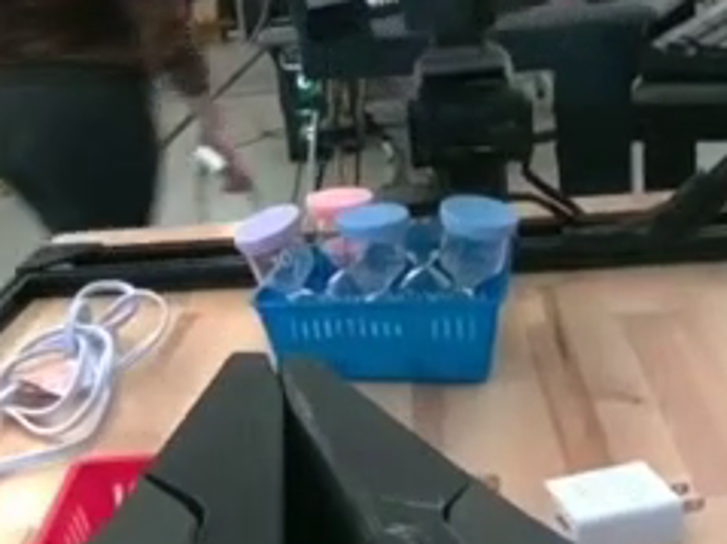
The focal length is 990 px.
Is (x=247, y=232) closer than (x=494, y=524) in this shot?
No

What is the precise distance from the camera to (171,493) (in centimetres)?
7.2

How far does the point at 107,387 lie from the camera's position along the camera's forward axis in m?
0.620

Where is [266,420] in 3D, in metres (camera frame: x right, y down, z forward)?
(-0.009, 0.013, 0.087)

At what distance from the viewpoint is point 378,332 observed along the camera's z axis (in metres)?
0.604

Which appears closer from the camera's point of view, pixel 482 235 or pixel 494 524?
pixel 494 524

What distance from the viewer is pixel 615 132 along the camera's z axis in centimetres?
107.9

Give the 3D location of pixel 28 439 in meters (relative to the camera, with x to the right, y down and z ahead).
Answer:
(-0.201, 0.101, 0.574)

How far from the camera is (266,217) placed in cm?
61.6

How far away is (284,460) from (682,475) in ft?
1.505

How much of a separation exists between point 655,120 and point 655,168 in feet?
0.190

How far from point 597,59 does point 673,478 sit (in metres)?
0.641

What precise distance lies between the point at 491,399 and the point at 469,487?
518mm

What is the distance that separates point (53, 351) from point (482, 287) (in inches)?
11.32

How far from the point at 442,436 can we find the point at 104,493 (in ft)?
0.650

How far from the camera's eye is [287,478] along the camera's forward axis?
0.266 ft

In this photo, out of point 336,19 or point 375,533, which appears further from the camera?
point 336,19

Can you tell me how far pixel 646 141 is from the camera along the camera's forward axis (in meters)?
1.075

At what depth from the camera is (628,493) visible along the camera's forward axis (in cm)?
45.3

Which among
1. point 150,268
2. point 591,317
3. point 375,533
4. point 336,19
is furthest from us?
point 150,268

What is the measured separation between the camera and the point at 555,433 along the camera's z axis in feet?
1.811

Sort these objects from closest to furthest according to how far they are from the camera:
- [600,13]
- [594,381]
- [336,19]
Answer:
[336,19] → [594,381] → [600,13]

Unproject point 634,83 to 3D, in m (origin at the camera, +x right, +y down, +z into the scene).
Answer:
(0.271, -0.195, 1.061)
